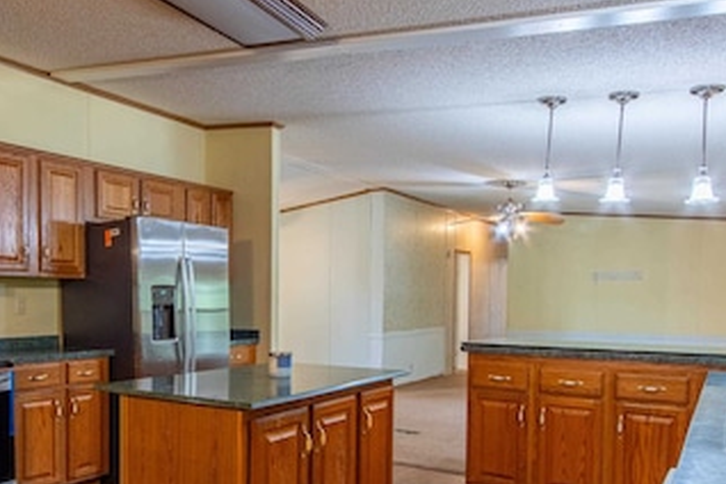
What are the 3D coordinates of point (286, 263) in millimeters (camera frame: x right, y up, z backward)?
(-1020, -295, -8998)

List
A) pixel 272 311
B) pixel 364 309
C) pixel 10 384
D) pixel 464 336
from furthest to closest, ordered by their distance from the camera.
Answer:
pixel 464 336
pixel 364 309
pixel 272 311
pixel 10 384

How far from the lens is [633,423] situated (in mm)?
3811

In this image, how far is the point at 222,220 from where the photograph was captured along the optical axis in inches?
209

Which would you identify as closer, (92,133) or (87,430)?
(87,430)

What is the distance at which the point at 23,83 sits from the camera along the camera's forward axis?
4081 millimetres

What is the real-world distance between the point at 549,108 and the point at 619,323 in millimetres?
6916

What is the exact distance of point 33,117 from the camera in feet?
13.5

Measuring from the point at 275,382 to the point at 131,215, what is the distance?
2.26 meters

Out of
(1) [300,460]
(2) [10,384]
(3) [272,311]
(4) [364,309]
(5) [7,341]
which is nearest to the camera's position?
(1) [300,460]

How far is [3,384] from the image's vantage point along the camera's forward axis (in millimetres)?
3227

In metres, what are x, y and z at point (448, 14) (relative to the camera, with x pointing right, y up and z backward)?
(0.37, 1.05, -3.51)

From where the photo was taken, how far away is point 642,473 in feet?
12.4

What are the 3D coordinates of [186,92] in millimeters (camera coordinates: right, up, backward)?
(-1198, 992, -4653)

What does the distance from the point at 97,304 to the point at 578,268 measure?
28.8 ft

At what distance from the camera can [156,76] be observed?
14.0 ft

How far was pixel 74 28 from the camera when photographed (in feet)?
11.5

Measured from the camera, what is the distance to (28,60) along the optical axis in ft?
13.0

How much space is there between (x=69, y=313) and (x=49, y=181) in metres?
0.86

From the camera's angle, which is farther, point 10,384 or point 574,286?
point 574,286

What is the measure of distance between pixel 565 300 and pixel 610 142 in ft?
18.1

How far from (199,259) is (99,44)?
146cm

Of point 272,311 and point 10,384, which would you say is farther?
point 272,311
